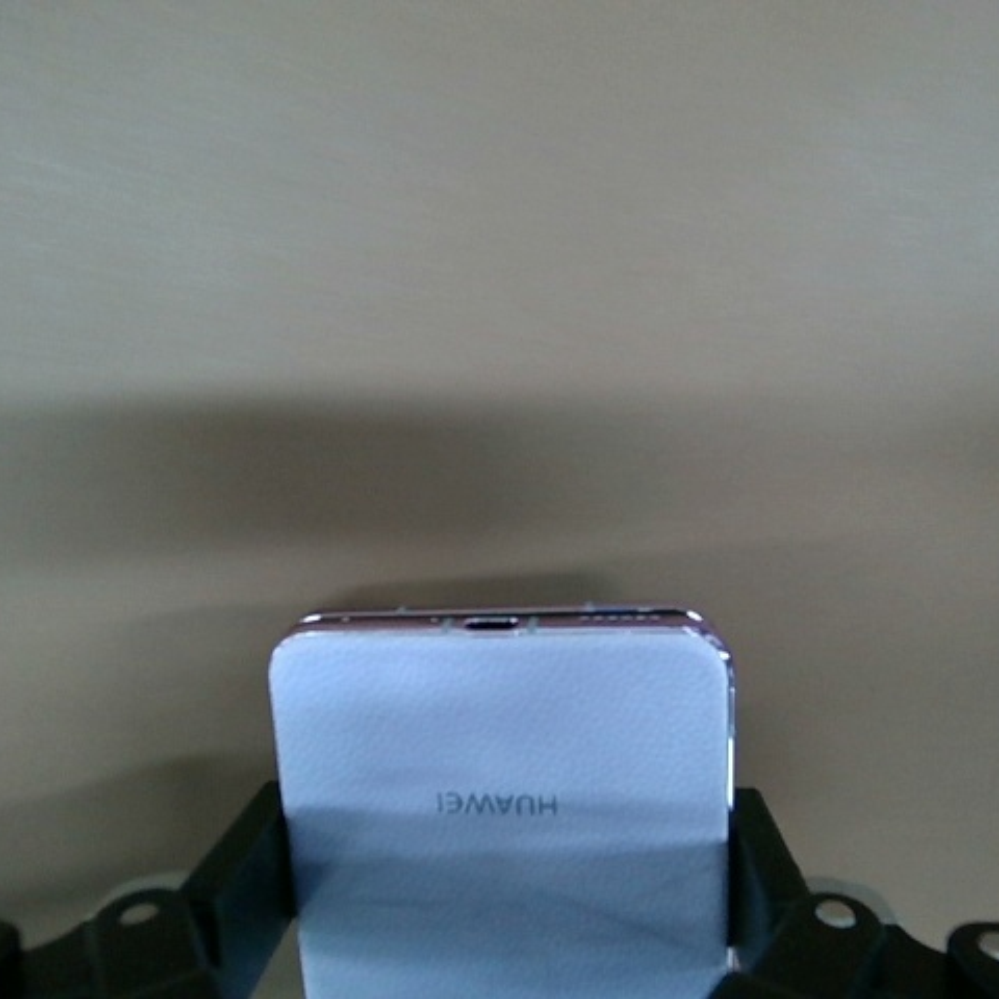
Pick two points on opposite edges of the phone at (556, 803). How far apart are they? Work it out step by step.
True span ≈ 7.5 cm
Edge pixels: (284, 803), (729, 803)
Span in pixels = 729 − 284 = 445 px
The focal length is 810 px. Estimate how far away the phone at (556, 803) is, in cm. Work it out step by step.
Depth = focal length × true span / span in pixels = 810 × 7.5 / 445 = 13.7 cm
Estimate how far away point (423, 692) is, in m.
0.133
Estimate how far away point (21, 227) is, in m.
0.132
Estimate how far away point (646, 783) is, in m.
0.134
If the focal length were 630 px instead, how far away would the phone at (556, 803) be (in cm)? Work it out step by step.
Depth = focal length × true span / span in pixels = 630 × 7.5 / 445 = 10.6 cm
